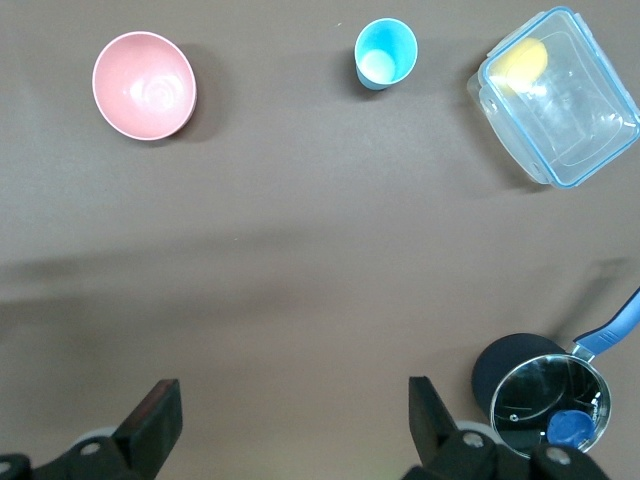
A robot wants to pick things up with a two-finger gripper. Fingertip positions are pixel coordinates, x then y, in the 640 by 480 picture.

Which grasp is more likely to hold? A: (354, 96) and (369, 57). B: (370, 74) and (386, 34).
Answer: A

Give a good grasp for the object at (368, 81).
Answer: [[367, 94], [375, 75]]

